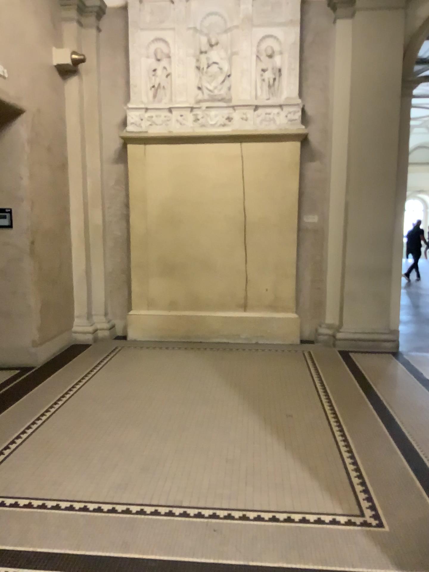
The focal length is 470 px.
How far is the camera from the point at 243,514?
254 cm

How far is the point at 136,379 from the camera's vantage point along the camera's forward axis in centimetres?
462

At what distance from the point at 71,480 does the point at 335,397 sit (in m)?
2.33

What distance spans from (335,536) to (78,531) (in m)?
1.30

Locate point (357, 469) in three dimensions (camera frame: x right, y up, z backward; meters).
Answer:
(0.91, -1.20, -2.96)

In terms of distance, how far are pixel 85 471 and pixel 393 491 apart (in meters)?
1.87

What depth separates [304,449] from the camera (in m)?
3.23

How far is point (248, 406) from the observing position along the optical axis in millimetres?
3980

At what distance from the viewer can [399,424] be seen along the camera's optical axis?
3.62 meters

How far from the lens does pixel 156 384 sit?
451cm

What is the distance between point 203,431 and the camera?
11.6 ft

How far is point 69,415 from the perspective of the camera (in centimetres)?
378

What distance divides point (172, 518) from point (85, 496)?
0.55 m

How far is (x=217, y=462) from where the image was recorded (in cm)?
307

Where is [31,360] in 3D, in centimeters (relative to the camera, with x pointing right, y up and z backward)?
(-193, -85, -497)

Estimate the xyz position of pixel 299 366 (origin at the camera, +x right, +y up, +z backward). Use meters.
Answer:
(0.91, -0.92, -5.00)
